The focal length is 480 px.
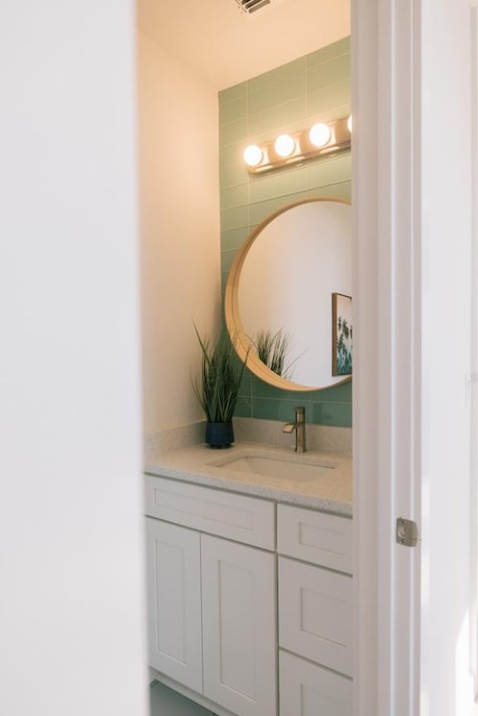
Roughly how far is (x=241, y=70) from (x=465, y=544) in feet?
6.97

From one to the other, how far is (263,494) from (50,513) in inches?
51.6

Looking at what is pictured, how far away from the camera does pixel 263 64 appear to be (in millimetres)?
2147

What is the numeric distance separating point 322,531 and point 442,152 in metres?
1.04

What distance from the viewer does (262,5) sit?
181 centimetres

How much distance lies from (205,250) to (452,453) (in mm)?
1420

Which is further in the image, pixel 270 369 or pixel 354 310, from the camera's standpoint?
pixel 270 369

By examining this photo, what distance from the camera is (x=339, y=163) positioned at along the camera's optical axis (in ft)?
6.62

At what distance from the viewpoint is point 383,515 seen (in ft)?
3.28

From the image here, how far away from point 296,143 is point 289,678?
199cm

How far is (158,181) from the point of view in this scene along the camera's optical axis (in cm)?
202

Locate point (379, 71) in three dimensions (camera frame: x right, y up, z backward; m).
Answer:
(0.28, 0.57, -0.99)

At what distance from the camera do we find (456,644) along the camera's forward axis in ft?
4.75

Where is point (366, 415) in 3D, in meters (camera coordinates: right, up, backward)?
(0.27, -0.12, -1.03)

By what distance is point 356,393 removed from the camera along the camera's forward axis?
41.4 inches

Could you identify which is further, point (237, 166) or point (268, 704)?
point (237, 166)

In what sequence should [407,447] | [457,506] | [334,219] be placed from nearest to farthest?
[407,447]
[457,506]
[334,219]

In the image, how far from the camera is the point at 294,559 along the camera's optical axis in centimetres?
142

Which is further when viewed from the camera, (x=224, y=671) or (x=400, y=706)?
(x=224, y=671)

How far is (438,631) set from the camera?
1.17 metres

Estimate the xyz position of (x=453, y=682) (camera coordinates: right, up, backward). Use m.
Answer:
(0.63, -0.96, -1.41)

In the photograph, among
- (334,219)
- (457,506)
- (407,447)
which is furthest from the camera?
(334,219)

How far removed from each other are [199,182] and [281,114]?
453 millimetres
